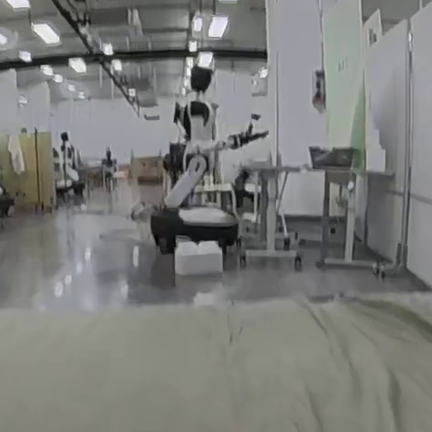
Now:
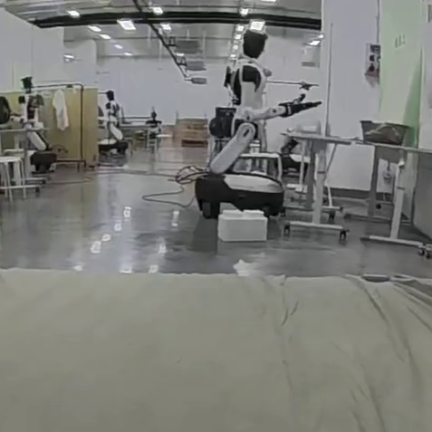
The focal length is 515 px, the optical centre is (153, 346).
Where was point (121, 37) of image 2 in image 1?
[74, 78]
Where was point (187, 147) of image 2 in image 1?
[142, 184]
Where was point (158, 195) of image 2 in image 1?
[115, 233]
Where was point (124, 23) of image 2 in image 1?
[76, 63]
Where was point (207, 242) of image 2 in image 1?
[165, 277]
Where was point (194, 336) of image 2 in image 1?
[143, 362]
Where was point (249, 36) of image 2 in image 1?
[197, 71]
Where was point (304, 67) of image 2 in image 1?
[254, 98]
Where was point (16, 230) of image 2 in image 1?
out of view
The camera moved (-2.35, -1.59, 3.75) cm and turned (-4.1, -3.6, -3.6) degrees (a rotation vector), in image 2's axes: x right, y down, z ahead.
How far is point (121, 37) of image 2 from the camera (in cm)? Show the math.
In image 1: (74, 78)
Lens distortion: too large to triangulate
Depth by eye ≈ 609.7 cm
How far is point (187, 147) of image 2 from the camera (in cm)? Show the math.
In image 1: (142, 184)
Lens distortion: too large to triangulate
Depth by eye ≈ 629.0 cm
